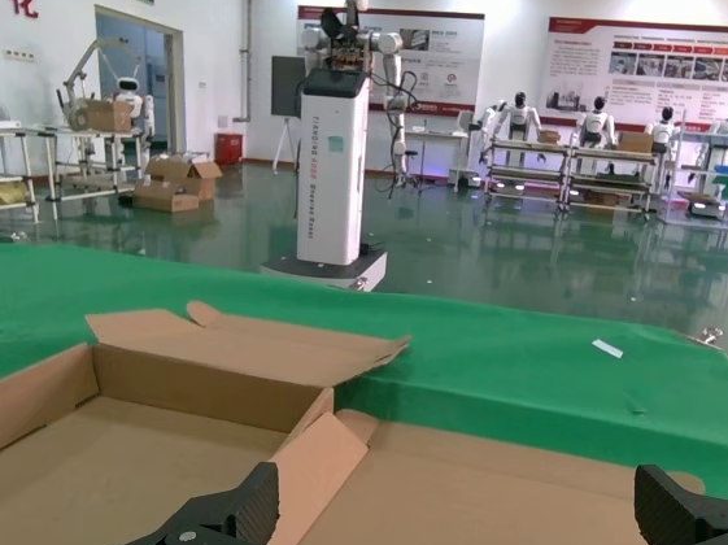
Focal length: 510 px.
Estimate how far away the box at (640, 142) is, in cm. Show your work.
Physical size ≈ 36.8 cm
Edges: (619, 140), (652, 144)
Size in the image = √((652 − 619)² + (144 − 140)²) = 33 px
Depth = focal length × physical size / size in the image = 510 × 36.8 / 33 = 568.7 cm
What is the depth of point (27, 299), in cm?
69.4
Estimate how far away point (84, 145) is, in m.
4.947
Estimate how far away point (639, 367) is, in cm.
62.6
